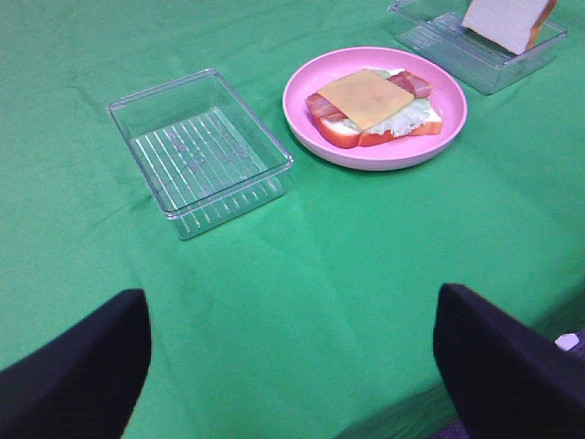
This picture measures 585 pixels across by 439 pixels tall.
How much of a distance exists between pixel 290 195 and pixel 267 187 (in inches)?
1.26

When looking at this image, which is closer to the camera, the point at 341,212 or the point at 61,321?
the point at 61,321

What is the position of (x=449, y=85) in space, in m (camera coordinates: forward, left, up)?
(0.542, -0.189, 0.136)

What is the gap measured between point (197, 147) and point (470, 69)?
0.358m

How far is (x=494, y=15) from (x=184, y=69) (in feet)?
1.424

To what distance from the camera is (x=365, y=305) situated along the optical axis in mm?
390

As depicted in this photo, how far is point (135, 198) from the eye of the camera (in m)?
0.478

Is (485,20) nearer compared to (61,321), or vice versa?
(61,321)

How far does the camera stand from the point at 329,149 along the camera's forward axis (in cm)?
47.9

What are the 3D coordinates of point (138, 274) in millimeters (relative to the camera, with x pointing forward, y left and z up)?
(417, 140, -69)

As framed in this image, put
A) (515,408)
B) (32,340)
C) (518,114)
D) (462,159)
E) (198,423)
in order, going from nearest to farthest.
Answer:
(515,408) → (198,423) → (32,340) → (462,159) → (518,114)

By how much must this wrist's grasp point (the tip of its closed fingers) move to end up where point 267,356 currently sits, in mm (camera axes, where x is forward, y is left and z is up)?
(243, 19, -94)

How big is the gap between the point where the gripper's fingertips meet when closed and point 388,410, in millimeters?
267

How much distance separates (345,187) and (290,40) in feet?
0.989

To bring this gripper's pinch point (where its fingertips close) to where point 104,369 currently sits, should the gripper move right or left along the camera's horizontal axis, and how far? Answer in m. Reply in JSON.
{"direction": "left", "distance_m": 0.038}

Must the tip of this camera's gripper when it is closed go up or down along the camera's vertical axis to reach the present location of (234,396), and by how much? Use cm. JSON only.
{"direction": "down", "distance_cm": 11.8}

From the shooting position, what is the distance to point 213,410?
0.339 meters

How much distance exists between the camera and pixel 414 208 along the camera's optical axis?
0.457 meters

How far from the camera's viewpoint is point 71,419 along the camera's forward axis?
0.080 m

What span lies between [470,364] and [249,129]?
432 millimetres

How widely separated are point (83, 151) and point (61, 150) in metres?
0.026

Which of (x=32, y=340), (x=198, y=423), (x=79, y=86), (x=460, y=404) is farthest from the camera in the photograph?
(x=79, y=86)

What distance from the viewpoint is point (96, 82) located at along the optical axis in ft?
2.025

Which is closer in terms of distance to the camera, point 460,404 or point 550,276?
point 460,404

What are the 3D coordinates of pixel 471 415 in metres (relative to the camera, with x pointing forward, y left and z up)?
(0.102, -0.041, -0.049)

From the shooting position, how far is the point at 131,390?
107mm

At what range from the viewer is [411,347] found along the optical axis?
1.201 ft
